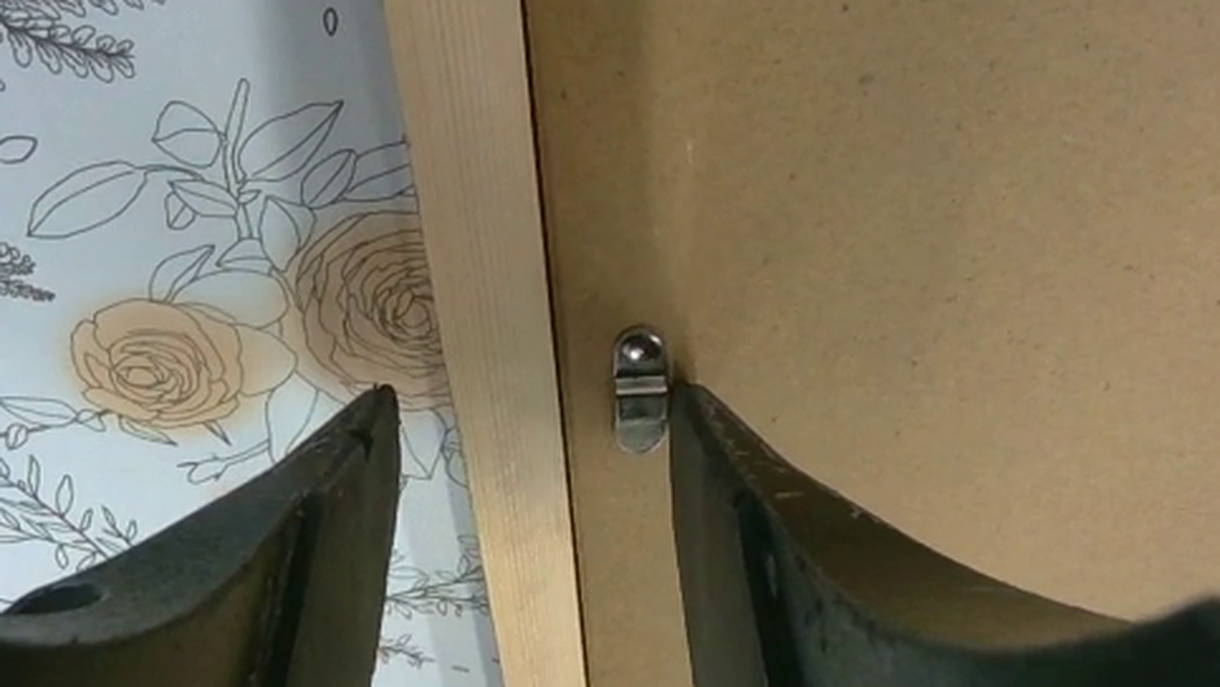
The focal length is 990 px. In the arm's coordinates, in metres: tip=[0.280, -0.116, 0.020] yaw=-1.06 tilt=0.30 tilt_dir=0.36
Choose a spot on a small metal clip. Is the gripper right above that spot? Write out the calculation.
Small metal clip: pixel (640, 349)
Where the gripper would land: (532, 413)
Error right in the picture ≈ 0.016 m
Error up in the picture ≈ 0.007 m
Picture right, in the arm's axes = (cos(yaw), sin(yaw)) = (cos(-1.06), sin(-1.06)) = (0.489, -0.872)
Picture up, in the arm's axes = (-sin(yaw), cos(yaw)) = (0.872, 0.489)
Move = error right × picture right + error up × picture up = 0.016 × (0.489, -0.872) + 0.007 × (0.872, 0.489) = (0.014, -0.011) m
Goal = tip + move = (0.280, -0.116) + (0.014, -0.011) = (0.294, -0.127) m
Length of the move = √(0.014² + (-0.011)²) = 0.018 m
Lined up (within 0.02 m)? 0.018 < 0.02, so yes
